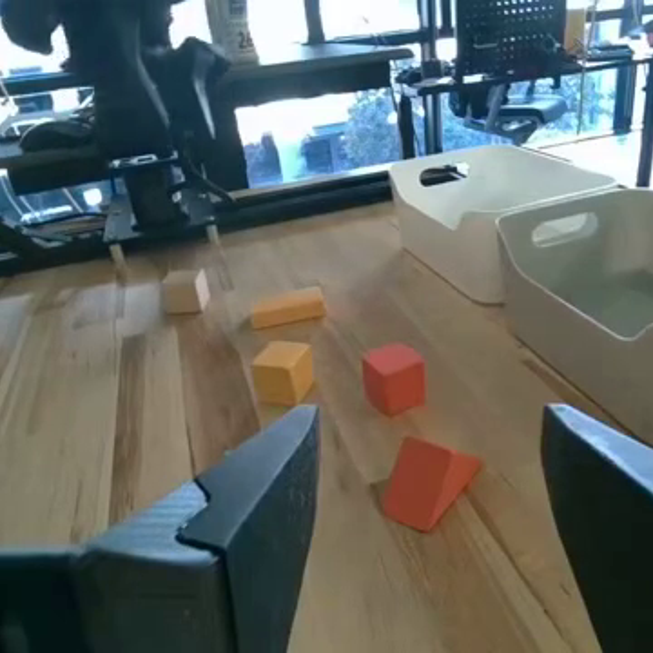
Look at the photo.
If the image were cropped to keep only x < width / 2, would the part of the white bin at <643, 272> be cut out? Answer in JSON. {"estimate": "yes"}
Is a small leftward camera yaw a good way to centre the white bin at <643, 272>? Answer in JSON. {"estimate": "no"}
